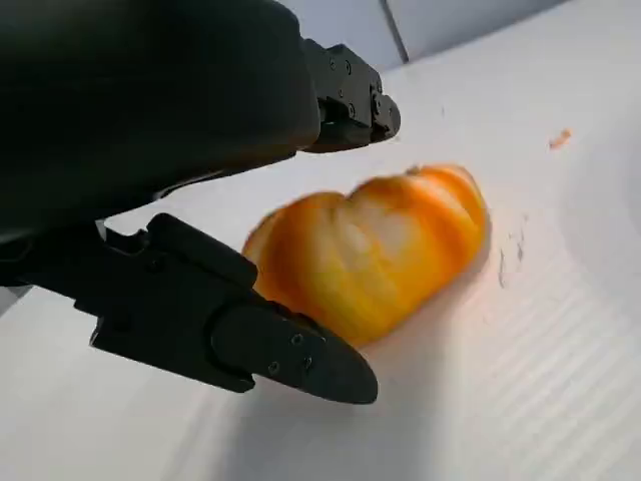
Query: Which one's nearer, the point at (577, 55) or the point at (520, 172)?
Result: point at (520, 172)
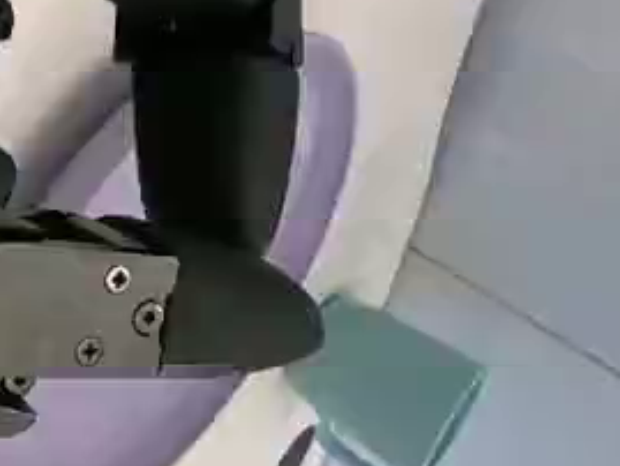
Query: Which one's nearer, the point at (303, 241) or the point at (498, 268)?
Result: point at (303, 241)
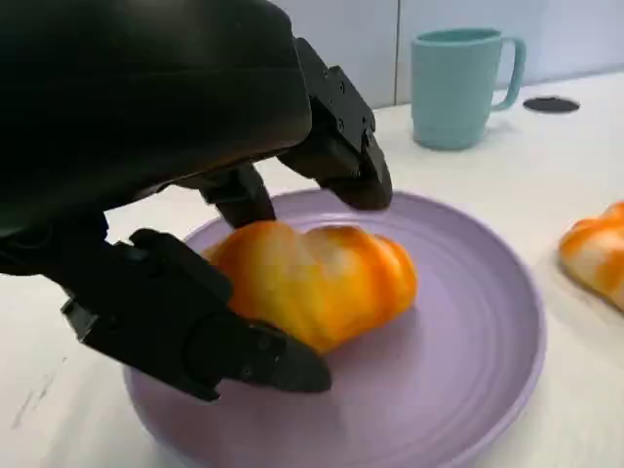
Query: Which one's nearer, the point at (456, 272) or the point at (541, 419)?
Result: point at (541, 419)
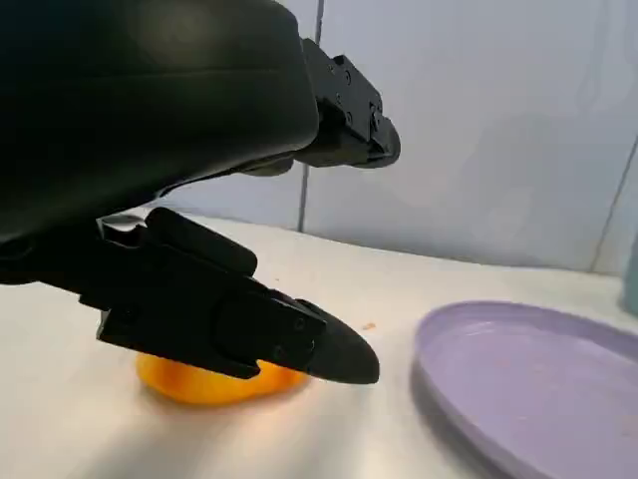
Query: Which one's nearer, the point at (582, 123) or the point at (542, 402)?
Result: point at (542, 402)
